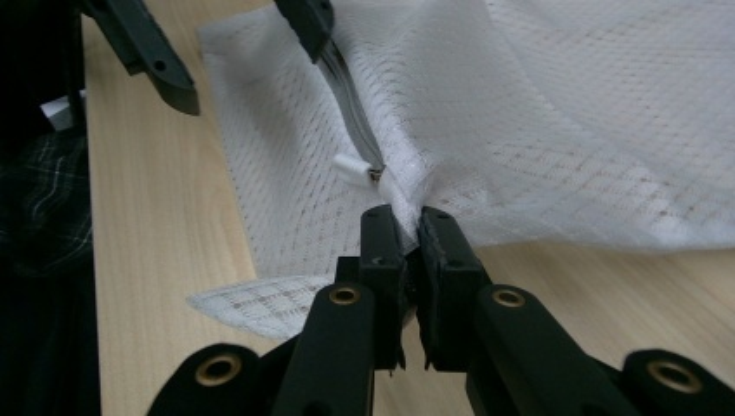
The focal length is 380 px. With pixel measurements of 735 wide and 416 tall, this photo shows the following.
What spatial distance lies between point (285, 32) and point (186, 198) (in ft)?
0.445

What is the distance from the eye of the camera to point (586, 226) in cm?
14.0

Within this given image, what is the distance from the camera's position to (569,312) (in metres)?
0.141

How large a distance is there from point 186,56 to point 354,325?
0.946 feet

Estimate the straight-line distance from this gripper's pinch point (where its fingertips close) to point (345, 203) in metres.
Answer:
0.057

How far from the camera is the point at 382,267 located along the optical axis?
0.235 ft

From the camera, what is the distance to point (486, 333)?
6.3 cm

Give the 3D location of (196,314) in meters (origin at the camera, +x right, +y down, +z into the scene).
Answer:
(-0.075, 0.047, 0.165)

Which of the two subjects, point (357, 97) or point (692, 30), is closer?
point (357, 97)

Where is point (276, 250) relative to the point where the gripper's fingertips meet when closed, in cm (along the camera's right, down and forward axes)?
(-5.1, 1.3, 6.2)

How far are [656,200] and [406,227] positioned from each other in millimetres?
109

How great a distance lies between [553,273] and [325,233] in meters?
0.096

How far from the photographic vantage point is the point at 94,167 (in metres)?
0.229

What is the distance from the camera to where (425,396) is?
134mm

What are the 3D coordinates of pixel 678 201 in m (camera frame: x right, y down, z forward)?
(0.118, -0.002, 0.142)

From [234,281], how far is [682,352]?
0.174 metres

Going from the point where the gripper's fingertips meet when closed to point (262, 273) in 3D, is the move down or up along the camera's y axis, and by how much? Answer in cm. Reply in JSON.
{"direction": "down", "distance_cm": 2.3}

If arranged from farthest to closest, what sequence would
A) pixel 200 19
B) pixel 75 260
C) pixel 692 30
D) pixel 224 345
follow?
pixel 200 19
pixel 75 260
pixel 692 30
pixel 224 345

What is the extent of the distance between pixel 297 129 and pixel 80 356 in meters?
0.198

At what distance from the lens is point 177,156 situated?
22.2 cm

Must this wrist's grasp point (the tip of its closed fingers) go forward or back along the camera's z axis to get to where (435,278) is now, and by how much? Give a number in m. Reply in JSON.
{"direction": "back", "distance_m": 0.039}

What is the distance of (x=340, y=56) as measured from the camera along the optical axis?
0.155m

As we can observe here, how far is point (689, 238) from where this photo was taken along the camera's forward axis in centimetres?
14.2

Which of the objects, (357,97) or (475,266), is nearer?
(475,266)

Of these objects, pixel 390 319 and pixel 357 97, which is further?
pixel 357 97

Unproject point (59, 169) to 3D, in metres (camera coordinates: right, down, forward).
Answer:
(-0.249, -0.031, 0.303)

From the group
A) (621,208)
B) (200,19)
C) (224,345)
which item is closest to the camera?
(224,345)
